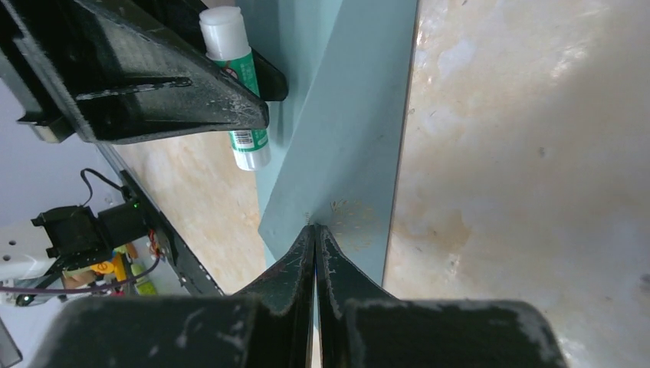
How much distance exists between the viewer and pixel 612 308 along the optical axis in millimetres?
97

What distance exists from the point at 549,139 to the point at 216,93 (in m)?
0.122

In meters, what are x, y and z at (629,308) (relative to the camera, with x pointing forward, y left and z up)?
(0.094, -0.087, -0.035)

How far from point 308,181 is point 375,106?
0.063 metres

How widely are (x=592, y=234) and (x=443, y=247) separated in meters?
0.051

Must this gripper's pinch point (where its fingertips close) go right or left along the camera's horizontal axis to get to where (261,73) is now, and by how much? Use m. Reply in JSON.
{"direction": "left", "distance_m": 0.027}

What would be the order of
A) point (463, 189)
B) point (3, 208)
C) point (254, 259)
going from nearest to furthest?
point (463, 189) → point (254, 259) → point (3, 208)

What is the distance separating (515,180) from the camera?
0.104 meters

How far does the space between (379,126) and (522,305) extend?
105mm

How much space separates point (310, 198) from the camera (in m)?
0.182

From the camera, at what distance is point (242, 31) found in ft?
0.448

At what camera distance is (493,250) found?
0.388ft

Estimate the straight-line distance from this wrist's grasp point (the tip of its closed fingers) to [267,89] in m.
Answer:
0.075

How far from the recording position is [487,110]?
0.103m

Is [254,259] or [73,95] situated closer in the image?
[73,95]

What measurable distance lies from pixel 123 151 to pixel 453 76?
56.6cm

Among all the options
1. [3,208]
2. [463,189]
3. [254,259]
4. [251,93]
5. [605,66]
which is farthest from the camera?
[3,208]

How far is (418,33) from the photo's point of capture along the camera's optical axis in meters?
0.110

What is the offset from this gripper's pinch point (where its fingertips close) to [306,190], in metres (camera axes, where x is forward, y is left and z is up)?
(0.033, 0.006, 0.018)

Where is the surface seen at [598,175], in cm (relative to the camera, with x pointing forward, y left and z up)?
(8.8, -7.3, 0.3)

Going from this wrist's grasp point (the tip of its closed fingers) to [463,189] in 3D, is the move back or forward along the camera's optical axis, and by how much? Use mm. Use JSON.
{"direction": "back", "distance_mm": 31}

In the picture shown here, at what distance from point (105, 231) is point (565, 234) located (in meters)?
0.560

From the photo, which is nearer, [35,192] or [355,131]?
[355,131]

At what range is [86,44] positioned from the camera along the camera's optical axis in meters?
0.135

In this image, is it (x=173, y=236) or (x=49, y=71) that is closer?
(x=49, y=71)

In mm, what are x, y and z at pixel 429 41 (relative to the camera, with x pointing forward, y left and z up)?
(108, -34, 47)

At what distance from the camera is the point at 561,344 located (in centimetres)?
11.2
